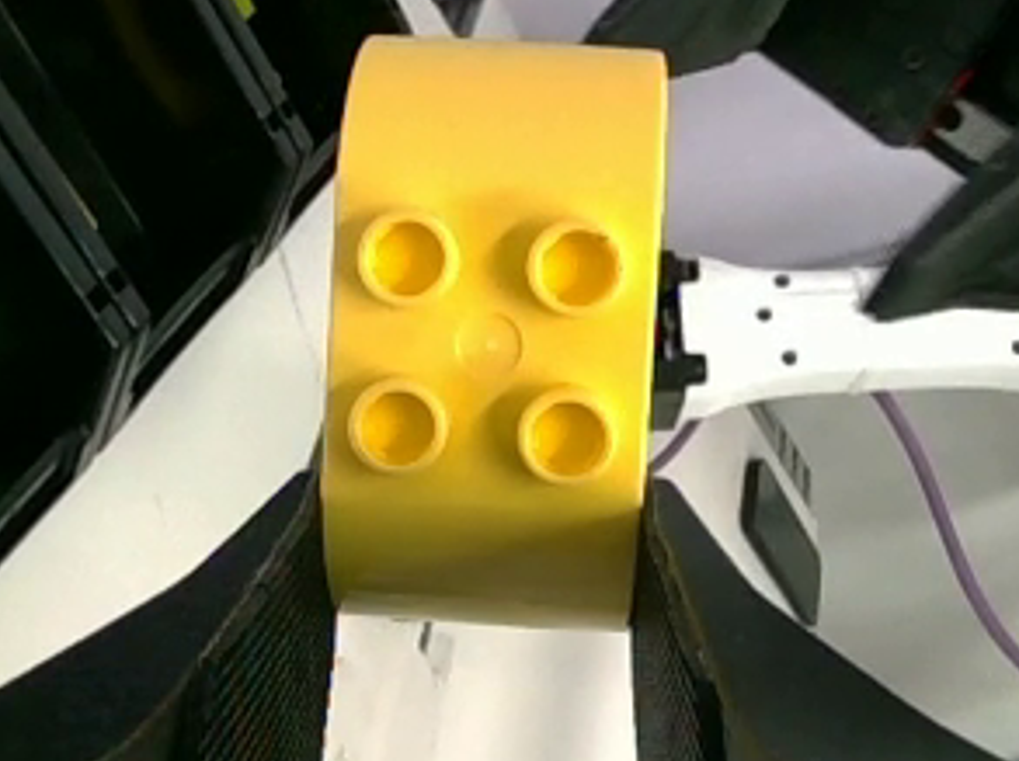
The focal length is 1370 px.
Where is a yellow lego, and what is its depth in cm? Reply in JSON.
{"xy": [499, 196], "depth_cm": 13.1}
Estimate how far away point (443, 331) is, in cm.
13.0
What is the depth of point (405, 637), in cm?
64.6
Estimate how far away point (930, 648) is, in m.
1.487
